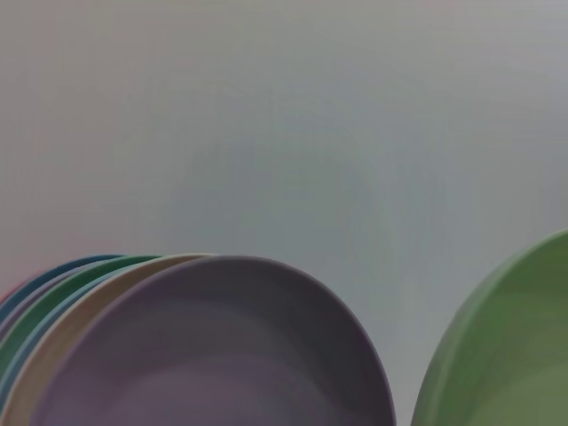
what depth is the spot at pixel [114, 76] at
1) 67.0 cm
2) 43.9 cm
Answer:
2
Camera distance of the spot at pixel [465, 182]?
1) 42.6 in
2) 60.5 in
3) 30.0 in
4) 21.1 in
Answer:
4
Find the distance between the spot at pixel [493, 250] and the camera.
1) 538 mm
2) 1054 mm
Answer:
1
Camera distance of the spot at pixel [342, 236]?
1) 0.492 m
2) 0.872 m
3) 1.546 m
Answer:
1
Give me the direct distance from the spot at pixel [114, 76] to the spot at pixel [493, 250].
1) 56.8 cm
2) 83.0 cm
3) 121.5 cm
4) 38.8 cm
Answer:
4
